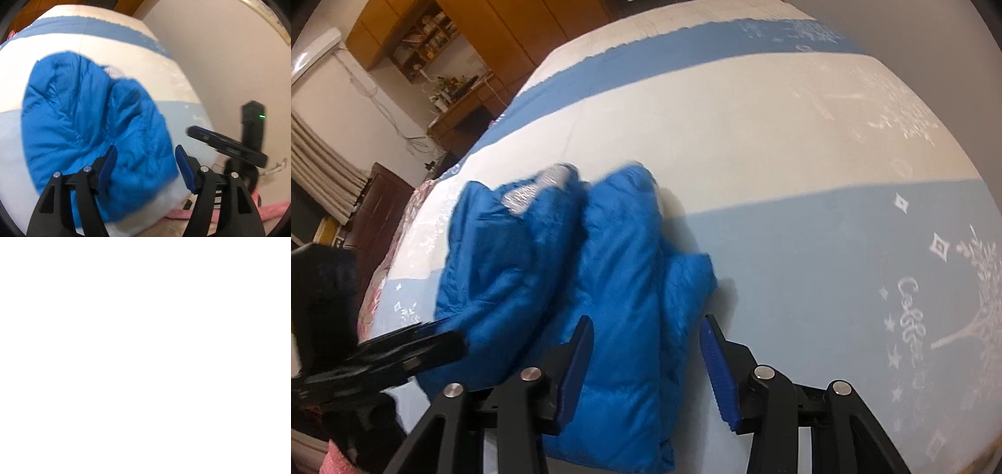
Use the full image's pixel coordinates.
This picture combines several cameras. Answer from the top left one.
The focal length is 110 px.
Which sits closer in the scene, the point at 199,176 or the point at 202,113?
the point at 199,176

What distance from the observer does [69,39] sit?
10.18 inches

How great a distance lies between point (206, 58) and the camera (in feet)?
1.88

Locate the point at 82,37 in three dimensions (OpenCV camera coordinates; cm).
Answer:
(-25.4, -32.9, 29.9)

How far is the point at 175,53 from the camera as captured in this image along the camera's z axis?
0.74 meters

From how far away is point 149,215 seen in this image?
7.17 inches

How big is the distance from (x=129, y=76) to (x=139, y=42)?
35.2 centimetres

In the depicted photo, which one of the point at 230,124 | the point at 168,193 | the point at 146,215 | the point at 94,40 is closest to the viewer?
the point at 146,215

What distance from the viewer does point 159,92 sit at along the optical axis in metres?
0.40

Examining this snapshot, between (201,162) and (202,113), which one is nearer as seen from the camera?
(201,162)

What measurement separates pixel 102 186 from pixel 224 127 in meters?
0.73

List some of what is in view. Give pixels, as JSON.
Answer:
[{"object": "blue puffer jacket", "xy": [87, 127]}, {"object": "plain wall", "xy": [227, 54]}]

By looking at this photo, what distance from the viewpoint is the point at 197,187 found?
0.199 ft

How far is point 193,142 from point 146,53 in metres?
0.47

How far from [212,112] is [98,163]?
0.73m

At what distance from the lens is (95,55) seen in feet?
0.99

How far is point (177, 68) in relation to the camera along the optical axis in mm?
657

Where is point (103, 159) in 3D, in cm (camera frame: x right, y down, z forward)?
(-3.7, 3.3, 8.7)
